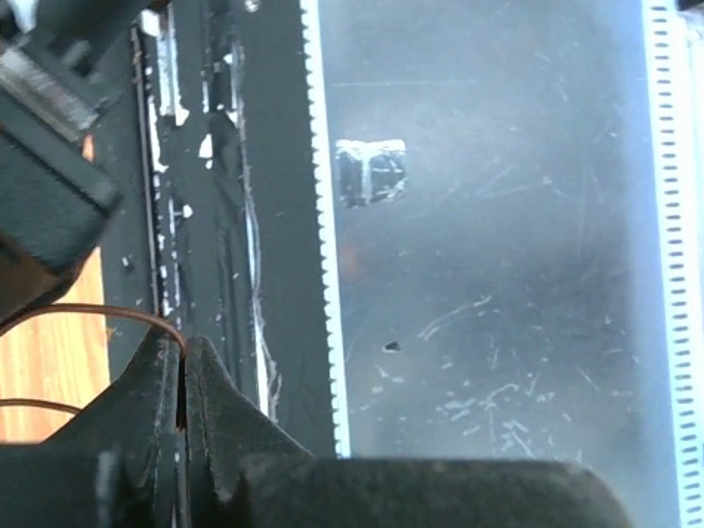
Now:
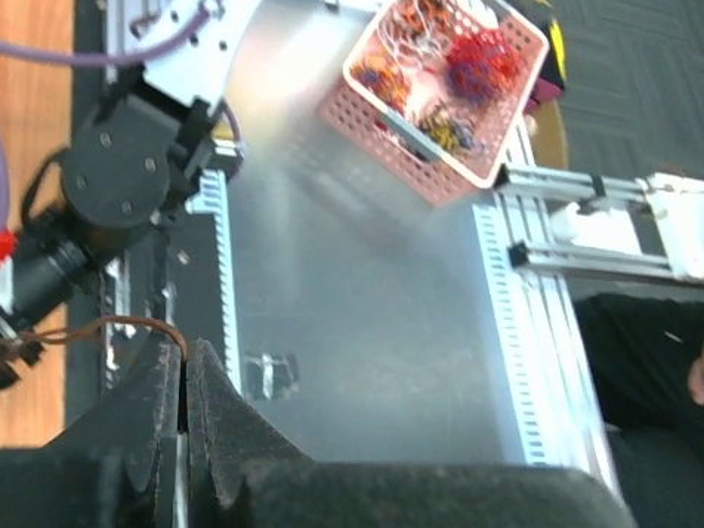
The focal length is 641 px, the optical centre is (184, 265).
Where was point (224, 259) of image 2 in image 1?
[307, 5]
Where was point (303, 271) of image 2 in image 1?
[413, 20]
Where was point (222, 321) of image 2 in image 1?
[306, 97]
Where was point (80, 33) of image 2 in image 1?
out of view
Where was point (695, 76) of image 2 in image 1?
out of view
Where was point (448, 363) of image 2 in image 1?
[587, 144]
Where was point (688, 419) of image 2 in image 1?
out of view
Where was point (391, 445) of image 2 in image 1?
[512, 254]
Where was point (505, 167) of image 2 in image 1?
out of view
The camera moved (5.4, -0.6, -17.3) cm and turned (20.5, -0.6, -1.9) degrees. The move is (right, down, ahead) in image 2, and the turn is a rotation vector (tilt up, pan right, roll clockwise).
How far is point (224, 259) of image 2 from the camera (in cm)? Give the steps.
In image 1: (307, 5)
Lens distortion: small
Corrected for the turn = (307, 5) rotated by (-20.5, 0.6, 1.9) degrees = (309, 251)
Shift in x = 309 - 224 = 85 px
Pixels from centre = 309 - 184 = 125 px
Depth = (focal length * move right - pixels from centre * move ahead) / shift = (641 * 5.4 - 125 * (-17.3)) / 85 = (3461.4 - (-2162.5)) / 85 = 5623.9 / 85 = 66.2 cm
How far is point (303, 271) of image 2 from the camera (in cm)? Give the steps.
In image 1: (413, 20)
Lens distortion: small
Corrected for the turn = (413, 20) rotated by (-20.5, 0.6, 1.9) degrees = (410, 267)
Shift in x = 410 - 303 = 107 px
Pixels from centre = 410 - 184 = 226 px
Depth = (focal length * move right - pixels from centre * move ahead) / shift = (641 * 5.4 - 226 * (-17.3)) / 107 = (3461.4 - (-3909.8)) / 107 = 7371.2 / 107 = 68.9 cm
